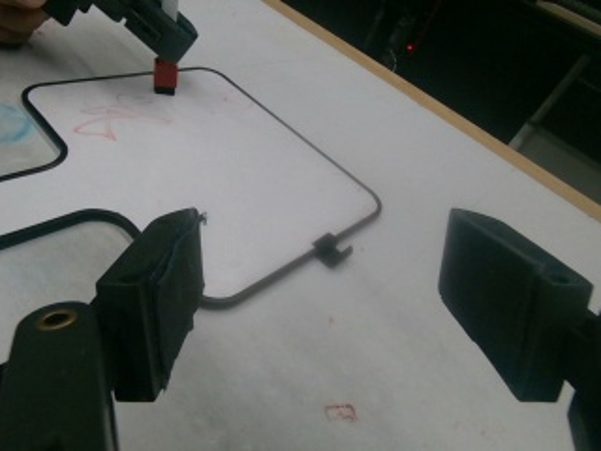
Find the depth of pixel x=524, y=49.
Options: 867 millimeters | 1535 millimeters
1535 millimeters
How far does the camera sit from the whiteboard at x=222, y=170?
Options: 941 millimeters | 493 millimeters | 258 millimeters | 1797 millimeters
258 millimeters
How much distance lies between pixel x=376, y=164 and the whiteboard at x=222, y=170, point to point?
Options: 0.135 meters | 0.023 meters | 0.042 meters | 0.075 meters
0.135 meters
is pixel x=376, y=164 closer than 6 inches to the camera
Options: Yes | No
No
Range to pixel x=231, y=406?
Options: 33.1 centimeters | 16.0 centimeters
16.0 centimeters
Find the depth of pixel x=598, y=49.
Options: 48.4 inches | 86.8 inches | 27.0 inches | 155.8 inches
48.4 inches
